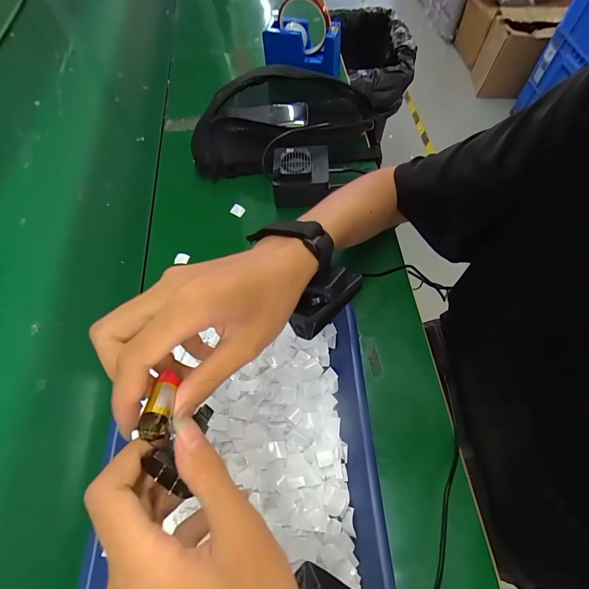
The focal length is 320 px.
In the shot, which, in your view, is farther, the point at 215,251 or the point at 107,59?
the point at 107,59

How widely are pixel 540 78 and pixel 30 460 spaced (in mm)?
2147

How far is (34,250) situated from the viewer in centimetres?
46.1

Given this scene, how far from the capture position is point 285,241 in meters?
0.234

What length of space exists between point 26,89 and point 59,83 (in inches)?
2.53

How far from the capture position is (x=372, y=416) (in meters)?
0.338

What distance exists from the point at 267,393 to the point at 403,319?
0.585 ft

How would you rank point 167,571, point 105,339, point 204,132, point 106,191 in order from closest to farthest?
point 167,571 → point 105,339 → point 204,132 → point 106,191

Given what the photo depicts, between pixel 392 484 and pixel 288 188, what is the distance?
367 mm

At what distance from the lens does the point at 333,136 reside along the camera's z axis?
1.518 ft

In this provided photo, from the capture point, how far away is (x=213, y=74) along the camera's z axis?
0.760 metres

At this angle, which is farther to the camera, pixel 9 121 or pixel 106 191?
pixel 9 121

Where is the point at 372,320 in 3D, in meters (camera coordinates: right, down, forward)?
(0.094, 0.032, 0.387)

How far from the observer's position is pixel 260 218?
0.615 m

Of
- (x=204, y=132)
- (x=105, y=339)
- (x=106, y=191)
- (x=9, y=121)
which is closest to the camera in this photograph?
(x=105, y=339)

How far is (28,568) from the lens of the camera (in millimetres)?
298

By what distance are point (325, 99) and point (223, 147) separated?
220 mm

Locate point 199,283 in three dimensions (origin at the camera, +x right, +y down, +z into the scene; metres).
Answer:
(-0.053, -0.006, 0.178)

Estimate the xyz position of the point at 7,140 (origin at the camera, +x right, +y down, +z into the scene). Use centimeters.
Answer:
(-51.2, -27.5, 57.6)

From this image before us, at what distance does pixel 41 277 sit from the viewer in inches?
17.42

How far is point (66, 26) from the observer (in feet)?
3.281

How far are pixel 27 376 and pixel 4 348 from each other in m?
0.052

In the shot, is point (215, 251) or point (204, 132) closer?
point (204, 132)
